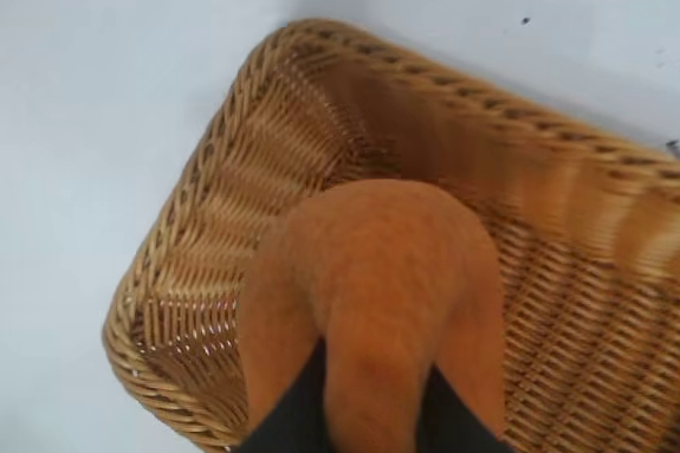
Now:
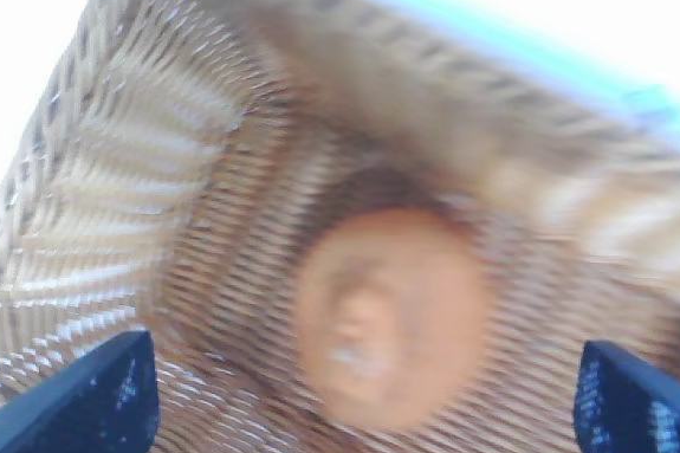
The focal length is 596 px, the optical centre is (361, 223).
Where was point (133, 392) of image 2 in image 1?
on the gripper
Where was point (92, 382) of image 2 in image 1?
on the gripper
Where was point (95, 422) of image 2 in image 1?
on the gripper
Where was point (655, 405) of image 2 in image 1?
on the gripper
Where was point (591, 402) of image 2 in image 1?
on the gripper
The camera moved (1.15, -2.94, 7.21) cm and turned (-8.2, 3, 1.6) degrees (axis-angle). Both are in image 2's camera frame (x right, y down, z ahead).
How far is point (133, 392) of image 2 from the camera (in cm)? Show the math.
In image 1: it moves with the camera, so can't triangulate
Depth by eye ≈ 10.7 cm
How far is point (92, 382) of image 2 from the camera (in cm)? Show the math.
In image 1: it moves with the camera, so can't triangulate
Depth by eye ≈ 9.4 cm
